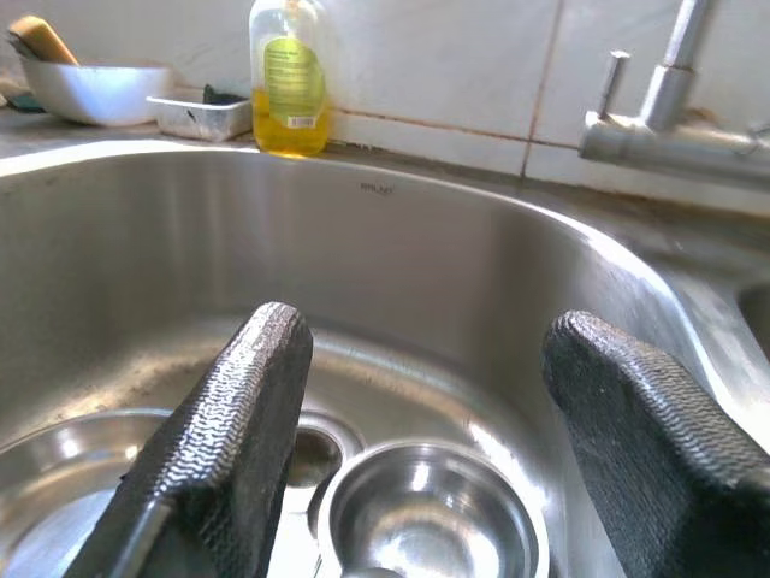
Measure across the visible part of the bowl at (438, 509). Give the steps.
Actual size ≈ 13.9 cm
Edge pixels: (320, 509), (533, 509)
Size in pixels = 533 - 320 = 213 px
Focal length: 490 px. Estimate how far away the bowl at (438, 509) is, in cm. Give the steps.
Depth = focal length · actual size / size in pixels = 490 · 13.9 / 213 = 32.0 cm
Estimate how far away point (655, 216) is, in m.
0.38
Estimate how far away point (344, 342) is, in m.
0.49
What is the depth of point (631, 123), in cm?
29.7
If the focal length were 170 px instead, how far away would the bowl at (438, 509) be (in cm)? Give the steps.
Depth = focal length · actual size / size in pixels = 170 · 13.9 / 213 = 11.1 cm
